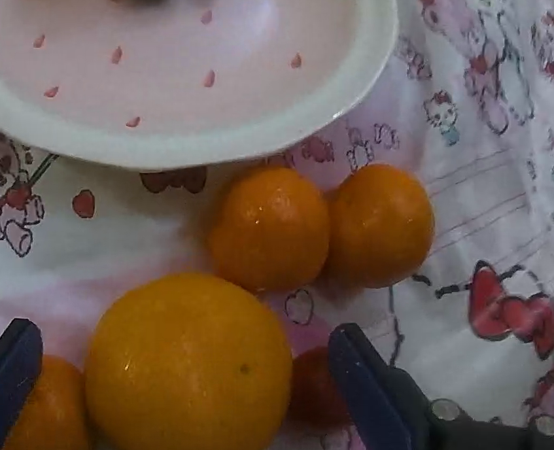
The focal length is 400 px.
the pink strawberry-print plate at column 169, row 86 camera depth (centimeters)	14.9
direct distance the large orange at column 187, row 377–the spot at pixel column 87, row 28 (centimeters)	14.6
3D distance between the pink strawberry-print plate at column 169, row 86 and the spot at pixel column 195, row 442 (centimeters)	12.7
